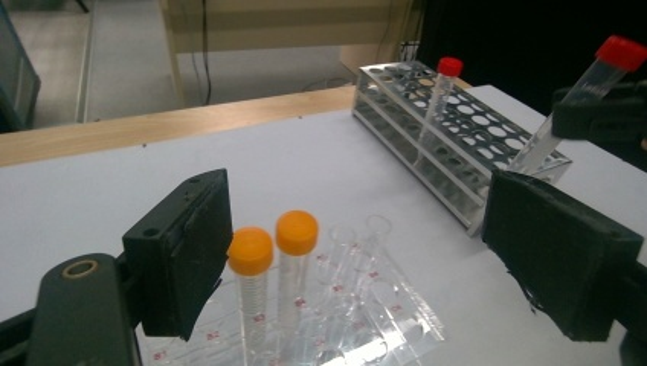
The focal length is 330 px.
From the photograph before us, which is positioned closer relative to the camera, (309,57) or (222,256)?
(222,256)

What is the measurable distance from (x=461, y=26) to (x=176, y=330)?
1.558 metres

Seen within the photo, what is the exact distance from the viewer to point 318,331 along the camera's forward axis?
17.3 cm

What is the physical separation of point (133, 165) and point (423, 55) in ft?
4.597

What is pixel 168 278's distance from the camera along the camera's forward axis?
0.066 m

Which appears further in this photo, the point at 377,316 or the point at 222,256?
the point at 377,316

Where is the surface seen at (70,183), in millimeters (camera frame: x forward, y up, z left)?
(320, -2, 245)

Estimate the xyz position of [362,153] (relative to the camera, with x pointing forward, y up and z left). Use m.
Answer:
(0.413, 0.036, -0.051)

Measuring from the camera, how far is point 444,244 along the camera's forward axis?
31.8 centimetres

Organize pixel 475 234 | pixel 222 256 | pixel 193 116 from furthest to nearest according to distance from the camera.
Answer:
pixel 193 116
pixel 475 234
pixel 222 256

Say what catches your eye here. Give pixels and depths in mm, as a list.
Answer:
- orange-capped tubes (295, 235): 154 mm

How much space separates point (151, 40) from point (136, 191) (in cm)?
248.9

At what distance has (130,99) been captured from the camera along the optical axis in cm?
172.7

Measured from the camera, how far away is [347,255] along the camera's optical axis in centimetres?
21.0

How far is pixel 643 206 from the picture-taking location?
0.395m

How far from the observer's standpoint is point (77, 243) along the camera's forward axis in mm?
272

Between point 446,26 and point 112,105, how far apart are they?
63.84 inches

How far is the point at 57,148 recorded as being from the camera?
384 millimetres
